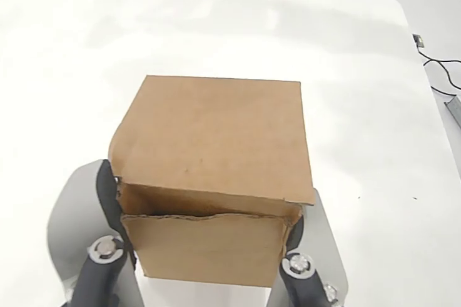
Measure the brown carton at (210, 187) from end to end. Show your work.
Actual size ≈ 10.3 cm
Edge pixels: (206, 281), (216, 78)
Apparent size = √((216 - 206)² + (281 - 78)²) = 203 px
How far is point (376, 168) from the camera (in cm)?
28.4
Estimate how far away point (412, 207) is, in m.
0.263
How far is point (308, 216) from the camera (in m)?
0.102
